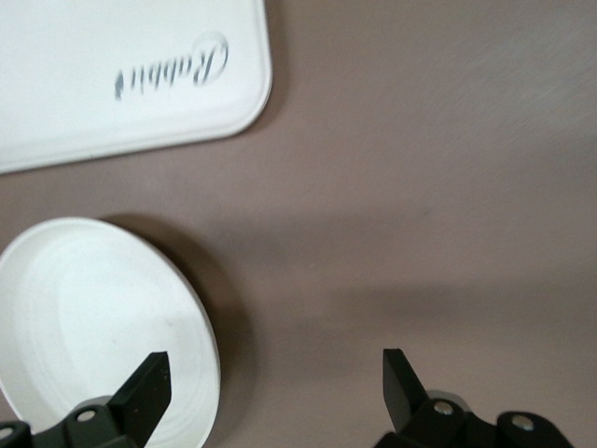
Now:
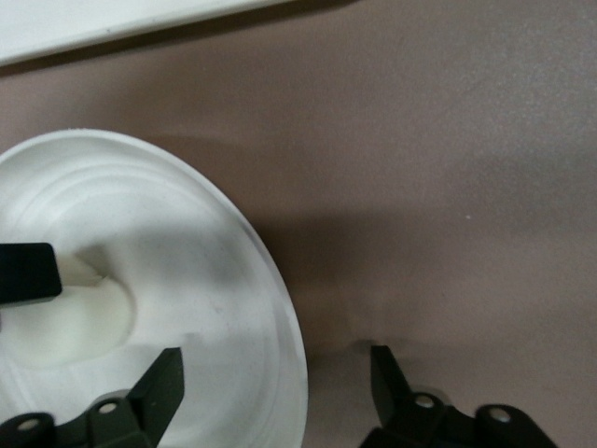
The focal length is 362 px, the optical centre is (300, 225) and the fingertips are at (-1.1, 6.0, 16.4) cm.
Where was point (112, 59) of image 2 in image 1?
[88, 167]
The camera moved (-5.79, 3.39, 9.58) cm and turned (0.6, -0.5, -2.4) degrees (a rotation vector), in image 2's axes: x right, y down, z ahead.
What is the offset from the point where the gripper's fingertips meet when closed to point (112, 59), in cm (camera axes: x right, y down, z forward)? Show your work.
Same point in image 1: (88, 167)
Lens distortion: small
Without the rotation = (88, 167) rotated by (-0.6, 0.5, 2.4) degrees = (95, 162)
Parallax in y = 162 - 59 = 103 px
Pixels from centre = 162 - 225 = -63 px
Depth = (focal length * move down - pixels from centre * move ahead) / parallax = (362 * 3.39 - (-63) * 9.58) / 103 = (1227.18 - (-603.54)) / 103 = 1830.72 / 103 = 17.8 cm
Right of the camera ~ -9.4 cm
Down from the camera ~ -8.3 cm
From the fingertips = (right, down, depth) - fingertips = (-9.4, -8.3, 17.8) - (-1.1, 6.0, 16.4) = (-8.3, -14.3, 1.4) cm
Between the fingers? no
